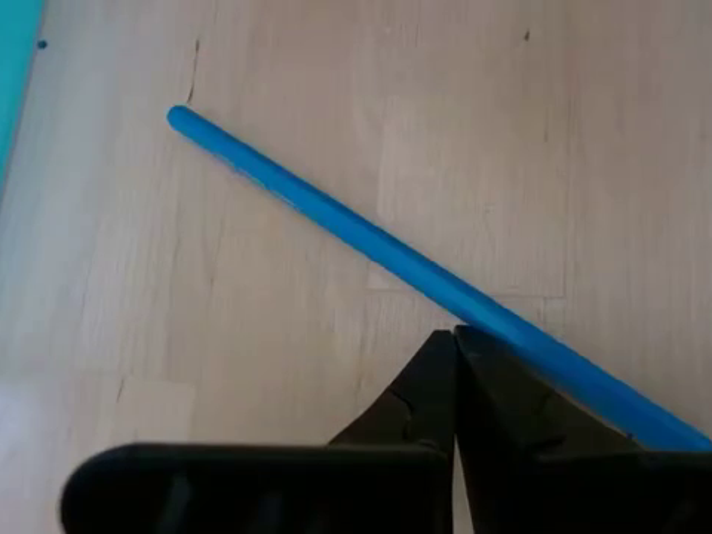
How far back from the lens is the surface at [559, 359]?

9.0 cm

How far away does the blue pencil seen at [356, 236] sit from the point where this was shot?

11.3 cm

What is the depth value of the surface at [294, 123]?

12.9 cm

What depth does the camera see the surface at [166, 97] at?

14.6 cm

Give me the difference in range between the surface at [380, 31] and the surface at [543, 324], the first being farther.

2.9 cm

